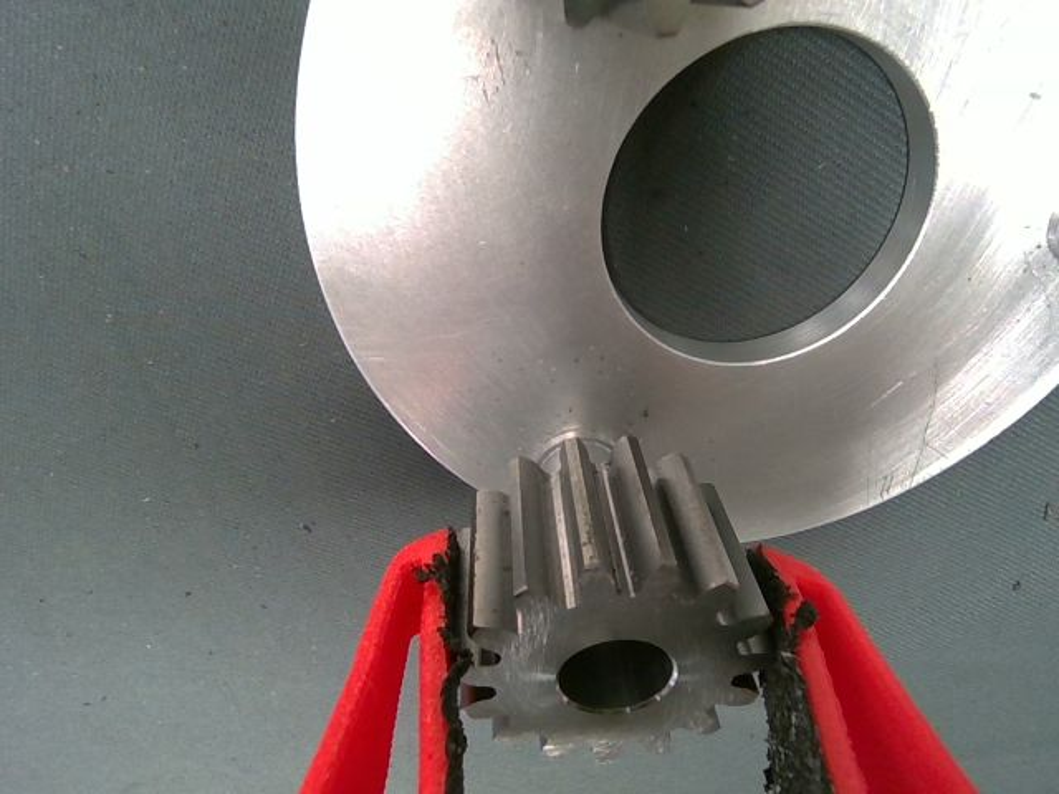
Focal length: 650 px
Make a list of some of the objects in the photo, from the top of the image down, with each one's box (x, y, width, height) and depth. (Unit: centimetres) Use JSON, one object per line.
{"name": "round metal plate", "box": [298, 0, 761, 539], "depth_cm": 8.7}
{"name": "small metal part", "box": [462, 437, 309, 321], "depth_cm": 7.4}

